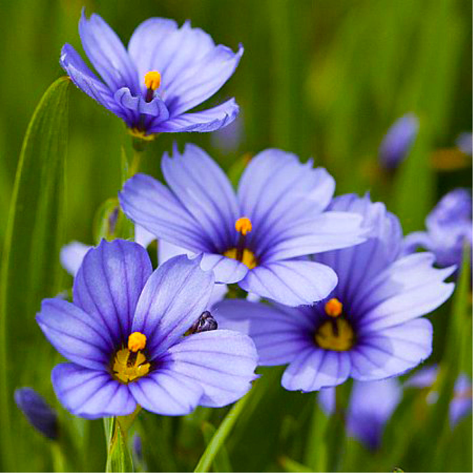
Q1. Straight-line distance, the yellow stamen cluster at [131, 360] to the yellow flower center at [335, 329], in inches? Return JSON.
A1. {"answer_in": 0.9}

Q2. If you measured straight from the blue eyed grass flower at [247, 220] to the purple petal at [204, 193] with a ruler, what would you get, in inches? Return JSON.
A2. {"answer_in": 0.2}

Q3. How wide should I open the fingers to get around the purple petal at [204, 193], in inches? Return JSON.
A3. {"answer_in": 0.2}

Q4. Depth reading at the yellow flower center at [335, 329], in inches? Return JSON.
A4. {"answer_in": 5.1}

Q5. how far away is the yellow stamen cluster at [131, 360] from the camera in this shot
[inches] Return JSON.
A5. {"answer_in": 4.6}

